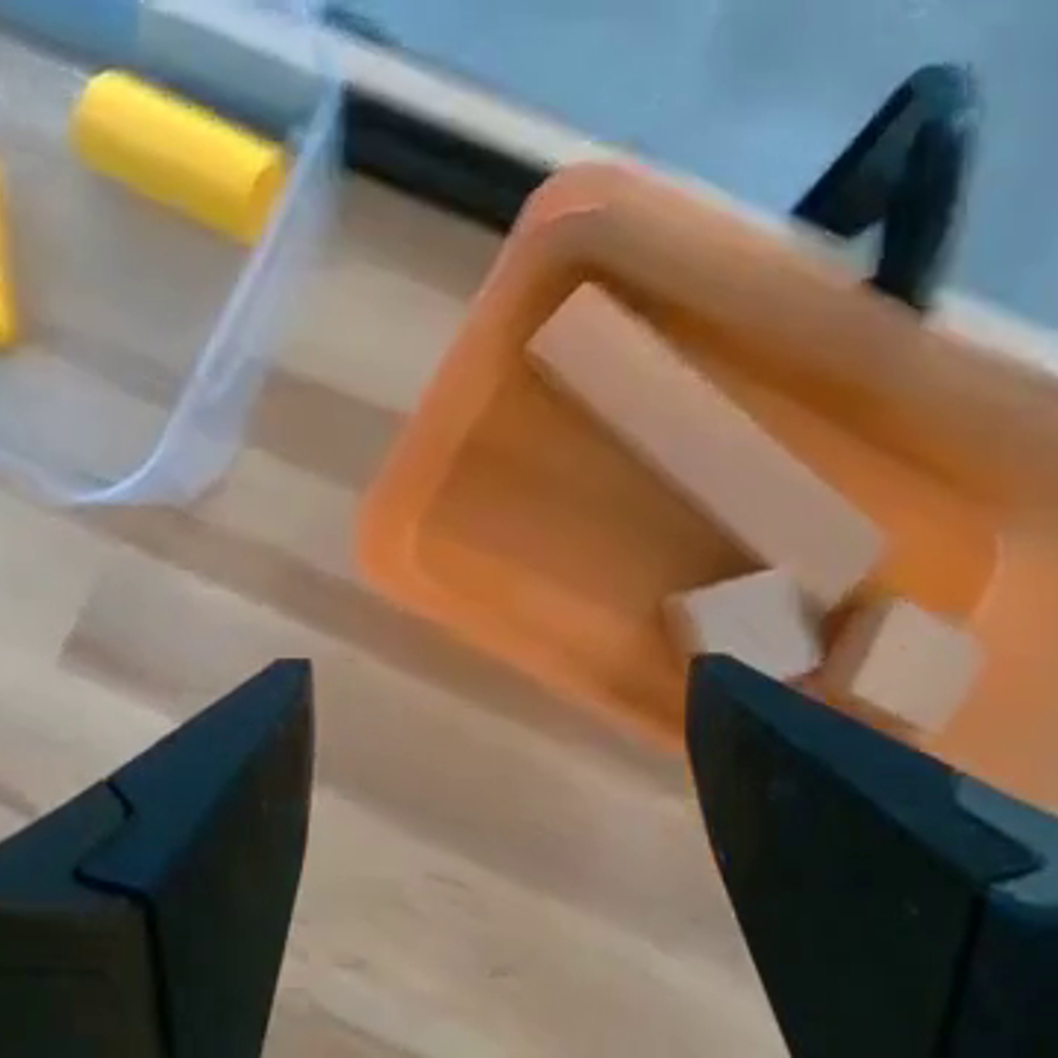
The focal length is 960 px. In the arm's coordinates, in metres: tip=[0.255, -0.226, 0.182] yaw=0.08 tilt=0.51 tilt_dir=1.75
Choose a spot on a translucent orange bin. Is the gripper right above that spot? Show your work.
Translucent orange bin: at (477, 442)
Going straight down, the gripper lands at: (489, 678)
Gap right in the image ≈ -0.003 m
Gap up in the image ≈ 0.074 m
Image right, in the arm's axes = (cos(yaw), sin(yaw)) = (cos(0.08), sin(0.08)) = (0.997, 0.080)
Image up, in the arm's axes = (-sin(yaw), cos(yaw)) = (-0.080, 0.997)
Move = gap right * image right + gap up * image up = -0.003 * (0.997, 0.080) + 0.074 * (-0.080, 0.997) = (-0.009, 0.074) m
Target = tip + move = (0.255, -0.226) + (-0.009, 0.074) = (0.246, -0.152) m
Distance to move = sqrt((-0.009)^2 + 0.074^2) = 0.075 m
Lined up (within 0.02 m)? 0.075 >= 0.02, so no
